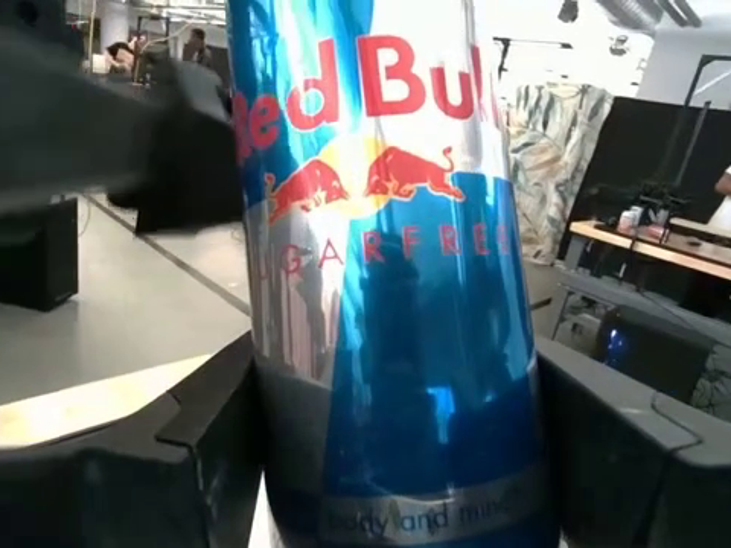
am i right that the spot at (x=584, y=504) is further from camera than the spot at (x=675, y=58)
Answer:
no
am i right that the spot at (x=433, y=119) is further from camera than the spot at (x=41, y=270)
Answer:
no
am i right that the spot at (x=107, y=353) is further from camera than the spot at (x=186, y=291)
Answer:
no
Estimate how far from the lens the spot at (x=311, y=157) is. Round it.
Answer:
around 8 cm
